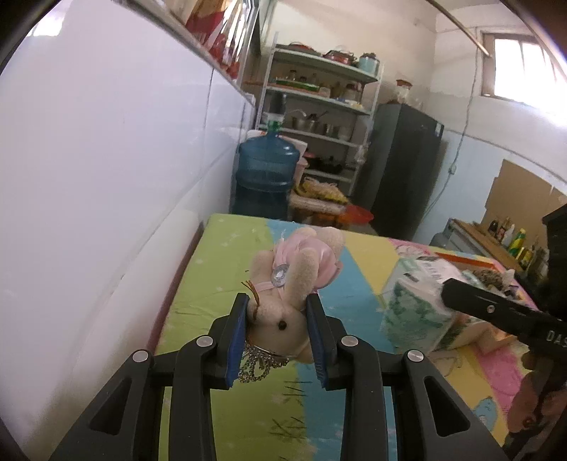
Prompt: From the viewpoint of this shot, is the surface at (406,84) under 0.7 meters away? (Y/N)
Response: N

Prompt: Range to the surface at (377,118)? Measure in m.
Response: 1.855

Prompt: How far away does the surface at (267,415) sit from the point where this was shot? Measure in m.
Response: 0.130

Prompt: Of the surface at (184,298) and the surface at (102,333), is the latter farther from the camera? (Y/N)
Response: N

Prompt: Which is at a greater distance from the camera, the surface at (332,126) or the surface at (249,139)?
Response: surface at (332,126)

Prompt: Report the point-to-point distance between the surface at (267,415) and the surface at (332,126). Measure in m.
Response: 2.300

